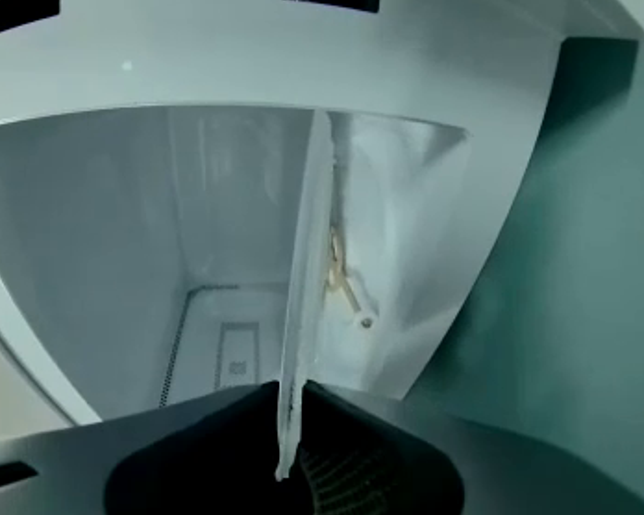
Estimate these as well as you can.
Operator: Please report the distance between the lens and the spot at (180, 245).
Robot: Roughly 35.0 cm from the viewpoint.
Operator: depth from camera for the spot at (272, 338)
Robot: About 37.4 cm.
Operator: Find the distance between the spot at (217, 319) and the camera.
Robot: It's roughly 37.5 cm from the lens.
